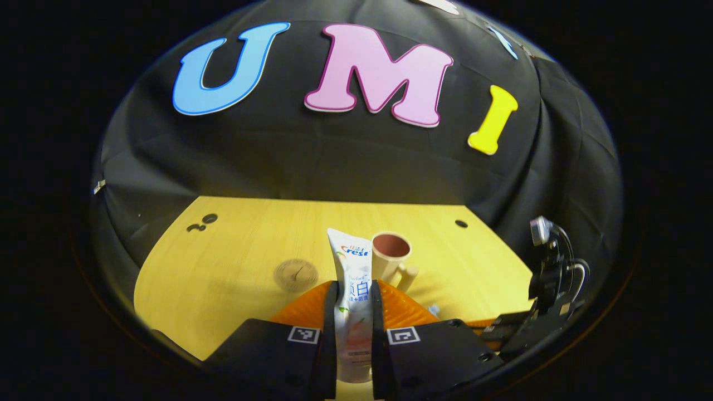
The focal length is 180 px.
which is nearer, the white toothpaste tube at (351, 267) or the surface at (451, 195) white toothpaste tube at (351, 267)
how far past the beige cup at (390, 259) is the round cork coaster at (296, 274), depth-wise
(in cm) 4.7
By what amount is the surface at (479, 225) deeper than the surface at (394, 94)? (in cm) 22.0
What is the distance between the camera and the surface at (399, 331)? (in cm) 6.2
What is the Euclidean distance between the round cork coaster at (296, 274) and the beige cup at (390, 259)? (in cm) 18.6
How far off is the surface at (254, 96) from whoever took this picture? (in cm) 28.6
